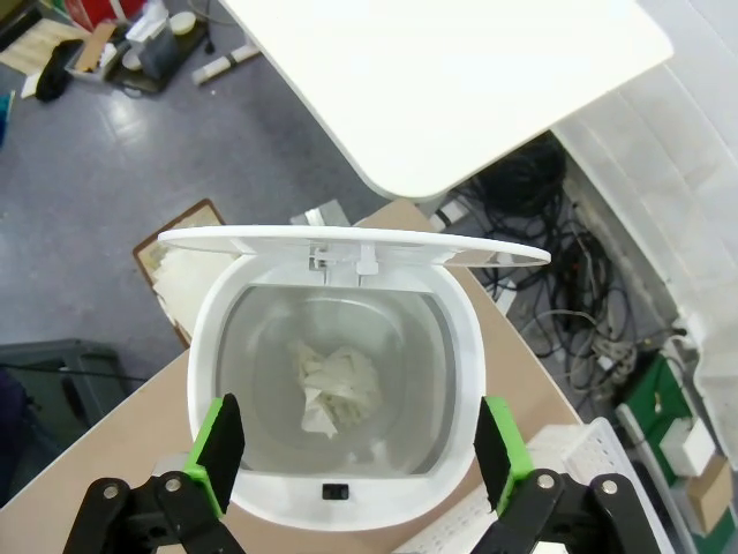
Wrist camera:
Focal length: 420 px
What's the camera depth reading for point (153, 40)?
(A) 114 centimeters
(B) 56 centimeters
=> (A)
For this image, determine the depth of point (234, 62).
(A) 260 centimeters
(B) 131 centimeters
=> (B)
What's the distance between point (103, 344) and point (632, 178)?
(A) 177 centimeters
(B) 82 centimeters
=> (A)
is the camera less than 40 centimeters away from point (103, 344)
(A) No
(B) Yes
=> (A)
